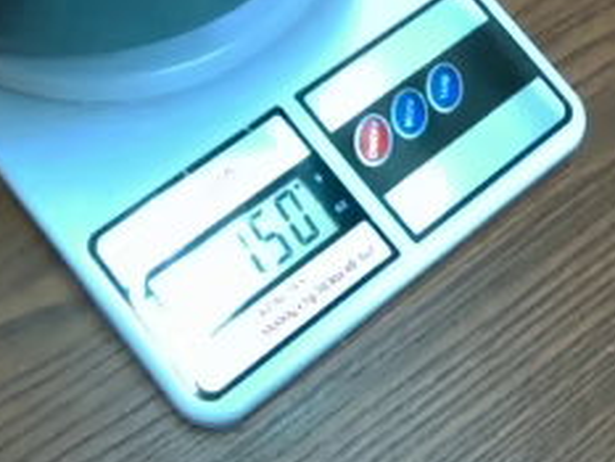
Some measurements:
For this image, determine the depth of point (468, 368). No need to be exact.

approximately 25 cm

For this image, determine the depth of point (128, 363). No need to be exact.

approximately 24 cm

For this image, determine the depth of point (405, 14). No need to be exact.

approximately 26 cm

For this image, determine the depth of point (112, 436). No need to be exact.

approximately 23 cm

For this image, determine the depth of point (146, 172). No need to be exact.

approximately 24 cm

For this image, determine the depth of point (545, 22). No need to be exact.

approximately 29 cm

